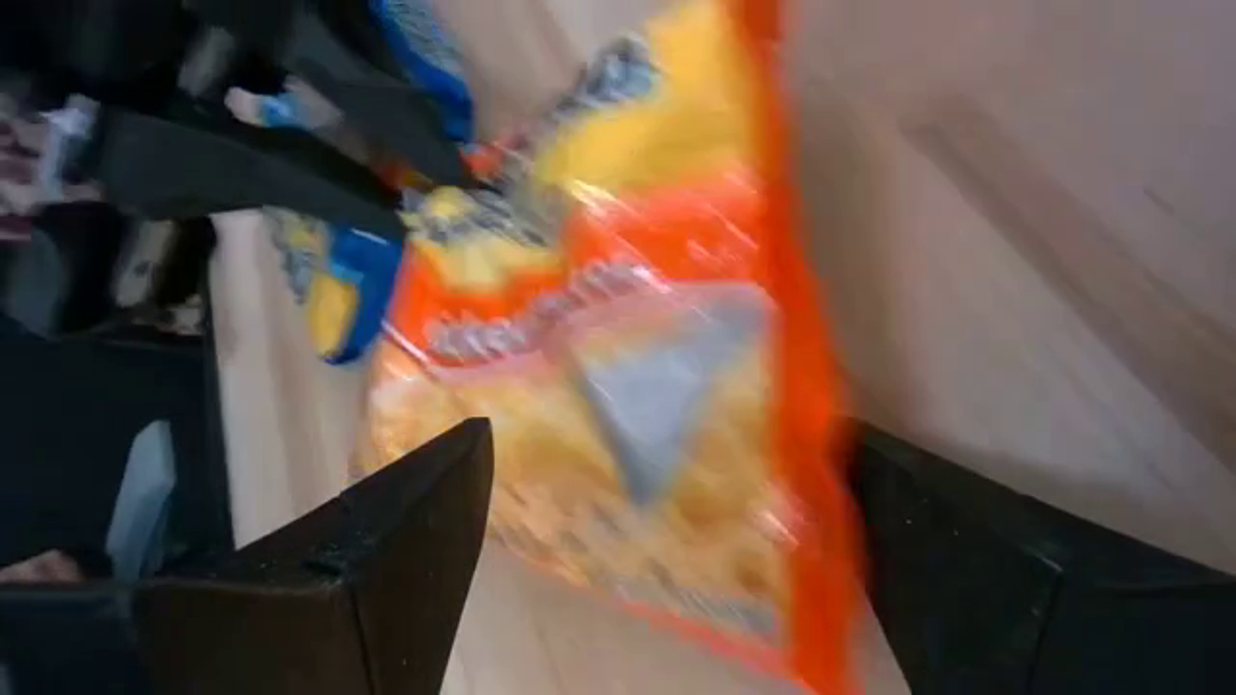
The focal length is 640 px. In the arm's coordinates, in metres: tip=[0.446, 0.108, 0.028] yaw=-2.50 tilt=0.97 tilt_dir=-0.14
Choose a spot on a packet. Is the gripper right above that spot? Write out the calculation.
Packet: pixel (603, 315)
Where the gripper would land: (679, 455)
Error right in the image ≈ -0.004 m
Error up in the image ≈ 0.023 m
Image right, in the arm's axes = (cos(yaw), sin(yaw)) = (cos(-2.50), sin(-2.50)) = (-0.801, -0.598)
Image up, in the arm's axes = (-sin(yaw), cos(yaw)) = (0.598, -0.801)
Move = error right * image right + error up * image up = -0.004 * (-0.801, -0.598) + 0.023 * (0.598, -0.801) = (0.017, -0.016) m
New position = tip + move = (0.446, 0.108) + (0.017, -0.016) = (0.463, 0.092) m
Distance to move = sqrt(0.017^2 + (-0.016)^2) = 0.023 m
Lined up (within 0.02 m)? 0.023 >= 0.02, so no
